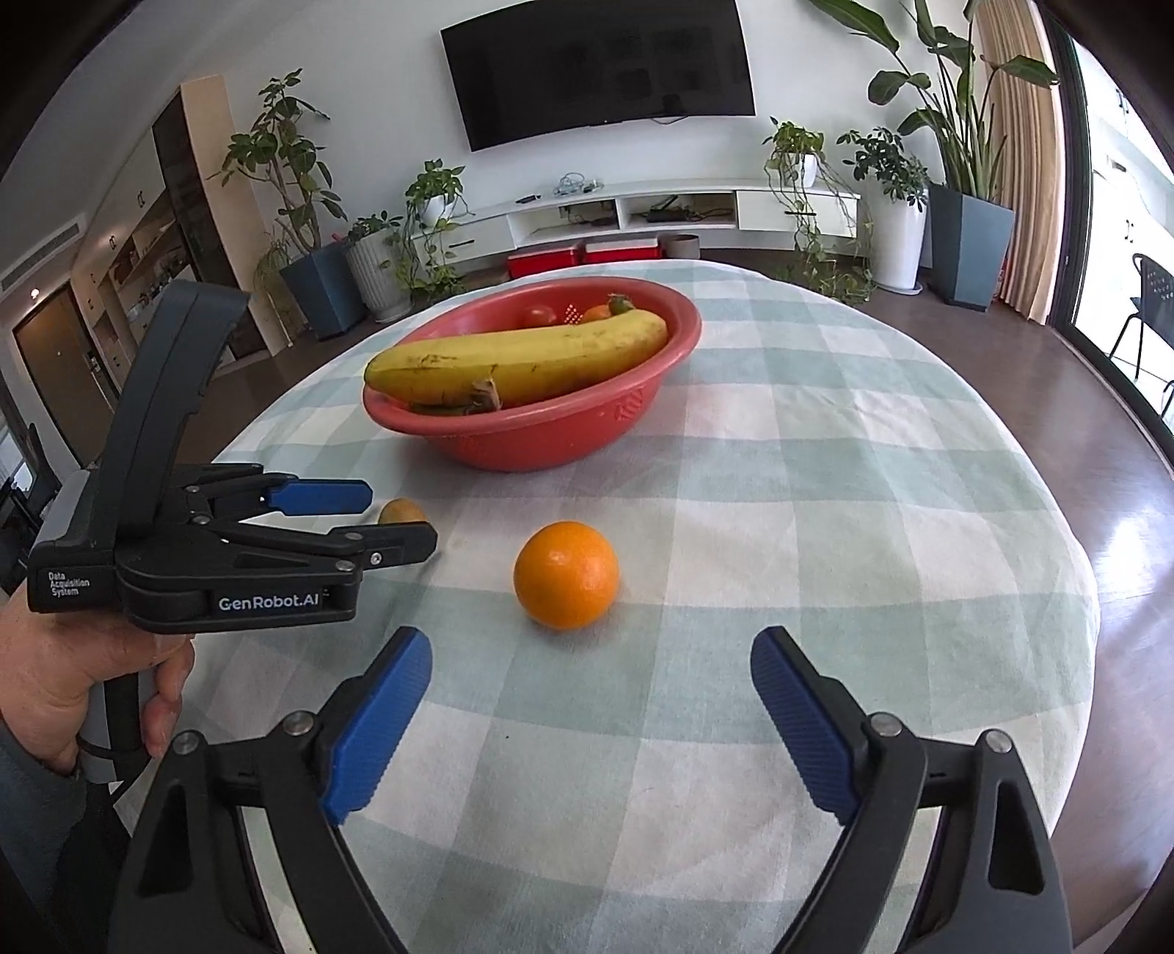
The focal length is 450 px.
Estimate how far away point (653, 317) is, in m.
0.214
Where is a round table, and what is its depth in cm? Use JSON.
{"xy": [881, 514], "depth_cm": 17.0}
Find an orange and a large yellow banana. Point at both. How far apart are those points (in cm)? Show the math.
Orange: at (566, 574), depth ≈ 14.7 cm
Large yellow banana: at (513, 353), depth ≈ 18.5 cm
Difference across the image ≈ 9.3 cm
Depth difference = 18.5 - 14.7 = 3.8 cm
Distance = sqrt(difference across the image^2 + depth difference^2) = sqrt(9.3^2 + 3.8^2) = 10.0 cm
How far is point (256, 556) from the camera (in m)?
0.114
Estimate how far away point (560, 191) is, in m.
1.653
